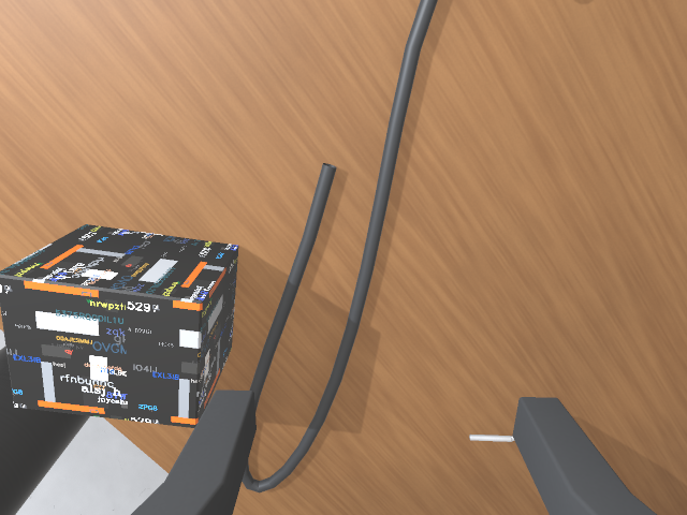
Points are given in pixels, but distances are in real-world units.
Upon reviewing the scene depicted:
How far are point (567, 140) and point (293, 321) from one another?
5.88 inches

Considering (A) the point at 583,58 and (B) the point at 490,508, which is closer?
(A) the point at 583,58

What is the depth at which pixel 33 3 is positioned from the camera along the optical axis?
0.177m

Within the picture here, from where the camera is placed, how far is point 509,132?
0.194 m

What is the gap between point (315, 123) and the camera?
0.633 ft

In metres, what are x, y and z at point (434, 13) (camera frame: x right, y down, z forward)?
(0.035, -0.095, 0.178)

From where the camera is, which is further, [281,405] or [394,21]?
[281,405]

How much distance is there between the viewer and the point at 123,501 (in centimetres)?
60.8

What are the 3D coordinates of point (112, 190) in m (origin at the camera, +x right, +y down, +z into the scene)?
(-0.103, -0.030, 0.204)

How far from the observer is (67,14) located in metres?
0.178

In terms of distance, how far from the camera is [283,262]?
0.708 ft

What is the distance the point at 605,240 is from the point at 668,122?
5.5cm

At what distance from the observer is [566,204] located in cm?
20.5

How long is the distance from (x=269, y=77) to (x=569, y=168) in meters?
0.134

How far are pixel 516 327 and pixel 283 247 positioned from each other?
4.81 inches

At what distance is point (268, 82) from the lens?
0.614 ft

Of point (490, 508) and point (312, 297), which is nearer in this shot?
point (312, 297)
